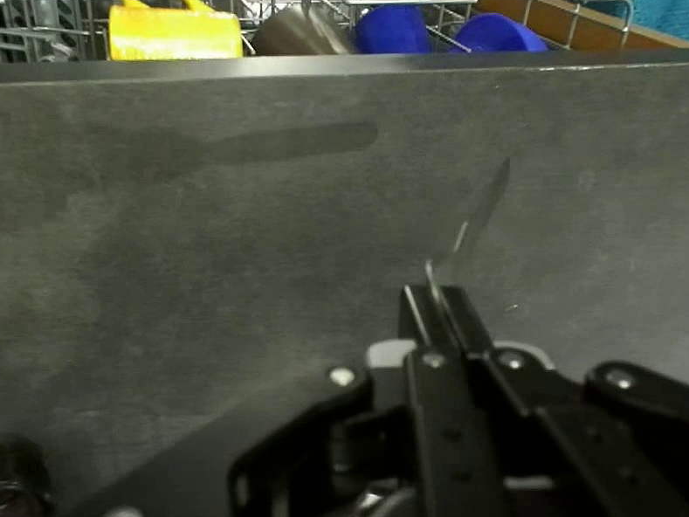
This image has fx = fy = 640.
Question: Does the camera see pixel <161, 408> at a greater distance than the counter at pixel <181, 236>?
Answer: yes

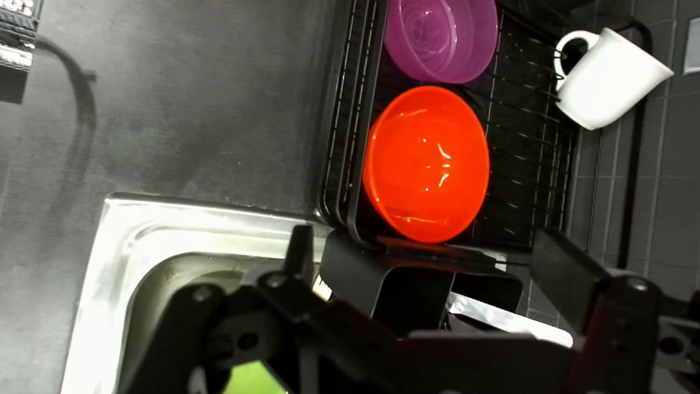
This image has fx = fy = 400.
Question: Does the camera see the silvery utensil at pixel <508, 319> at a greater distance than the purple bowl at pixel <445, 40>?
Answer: no

